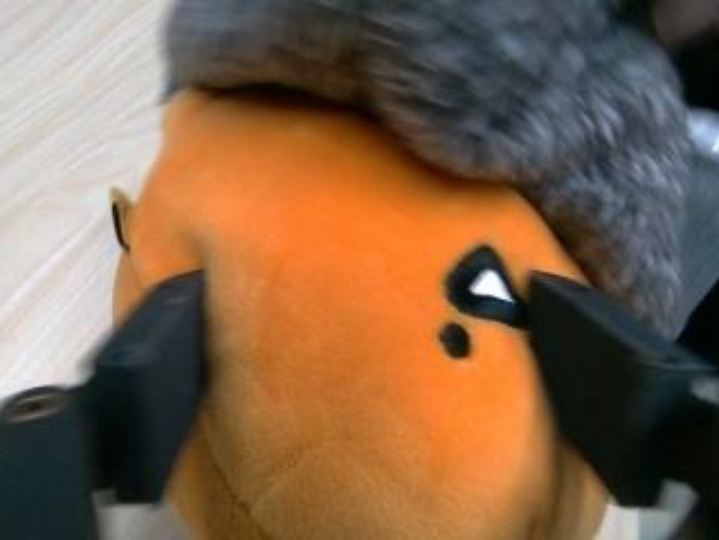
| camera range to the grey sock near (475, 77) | 9.3 centimeters |
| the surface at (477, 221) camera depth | 9.1 centimeters |
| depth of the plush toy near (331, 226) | 8.5 centimeters |
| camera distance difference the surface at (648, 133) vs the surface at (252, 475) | 3.5 centimeters |
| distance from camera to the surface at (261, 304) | 8.1 centimeters |
